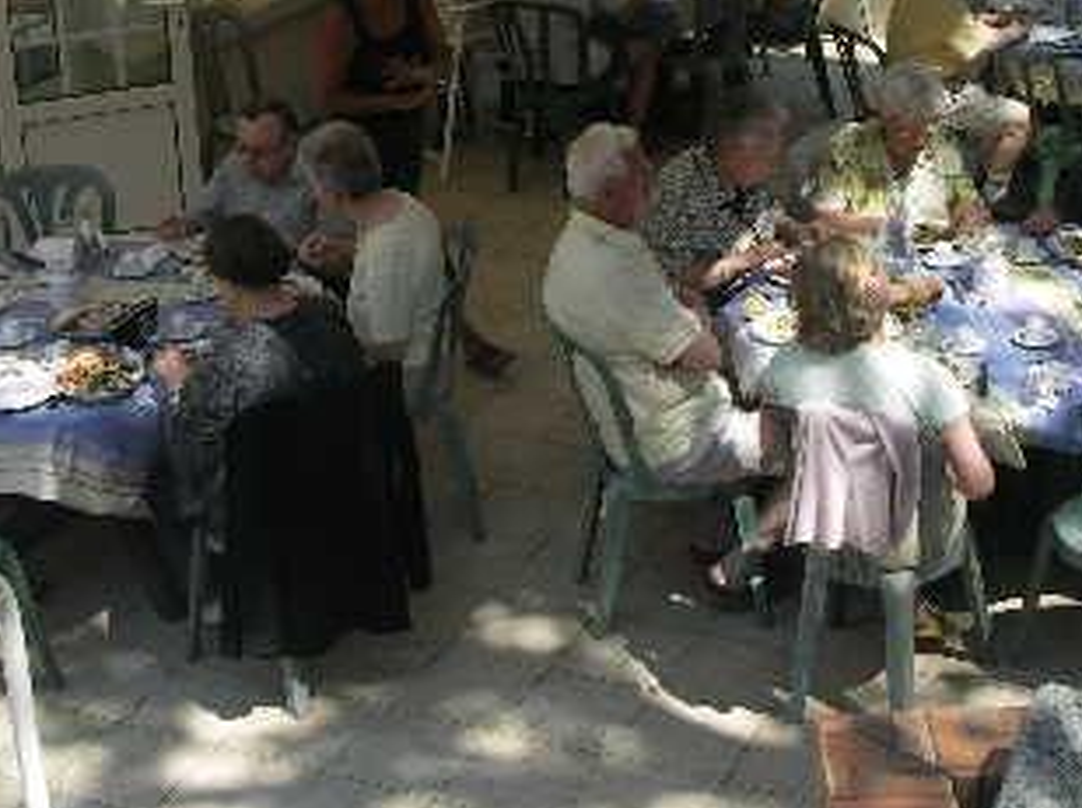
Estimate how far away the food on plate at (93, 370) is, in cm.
575.4
